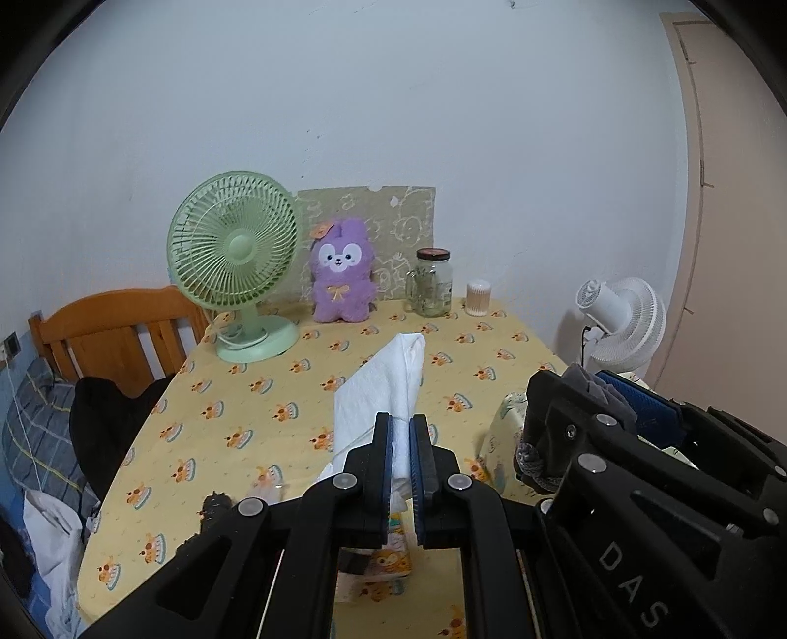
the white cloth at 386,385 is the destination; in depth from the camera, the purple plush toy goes closer
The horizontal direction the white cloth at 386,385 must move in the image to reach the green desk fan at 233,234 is left.
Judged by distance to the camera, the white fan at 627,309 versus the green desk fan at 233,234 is farther.
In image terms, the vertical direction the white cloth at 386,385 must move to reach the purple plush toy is up.
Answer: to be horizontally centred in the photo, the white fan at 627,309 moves left.
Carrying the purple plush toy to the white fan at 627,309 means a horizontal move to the right in the frame.
